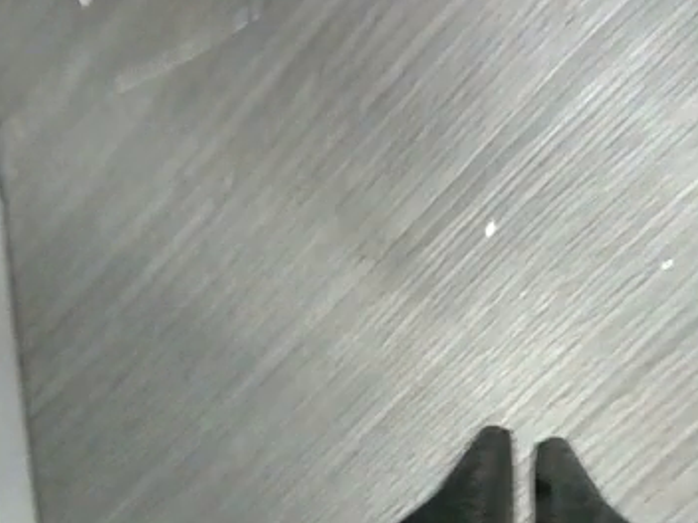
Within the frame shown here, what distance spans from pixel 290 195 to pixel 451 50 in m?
0.05

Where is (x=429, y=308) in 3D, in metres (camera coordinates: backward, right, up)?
(-0.217, 0.021, -0.012)

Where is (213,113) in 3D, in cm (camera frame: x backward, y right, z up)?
(-20.9, -2.9, 3.3)

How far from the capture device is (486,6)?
7.70 inches

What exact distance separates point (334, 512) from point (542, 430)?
2.42 inches

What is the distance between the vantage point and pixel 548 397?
0.22 meters

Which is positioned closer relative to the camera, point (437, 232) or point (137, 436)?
point (437, 232)

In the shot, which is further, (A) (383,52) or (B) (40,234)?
(B) (40,234)

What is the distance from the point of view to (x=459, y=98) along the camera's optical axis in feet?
0.66

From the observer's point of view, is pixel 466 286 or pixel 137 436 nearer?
pixel 466 286

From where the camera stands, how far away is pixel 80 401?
9.19 inches

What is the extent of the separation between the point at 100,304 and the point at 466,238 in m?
0.09

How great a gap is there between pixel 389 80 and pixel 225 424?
0.322 ft

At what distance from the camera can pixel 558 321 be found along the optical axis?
214 mm

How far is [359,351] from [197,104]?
0.07 m

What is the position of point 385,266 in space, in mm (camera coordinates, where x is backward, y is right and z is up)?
(-215, 10, -1)

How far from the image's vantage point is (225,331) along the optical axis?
224 millimetres

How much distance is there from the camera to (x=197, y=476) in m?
0.24

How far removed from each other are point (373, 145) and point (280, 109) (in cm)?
2.2

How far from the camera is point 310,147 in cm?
20.9

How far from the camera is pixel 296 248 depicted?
0.22 meters
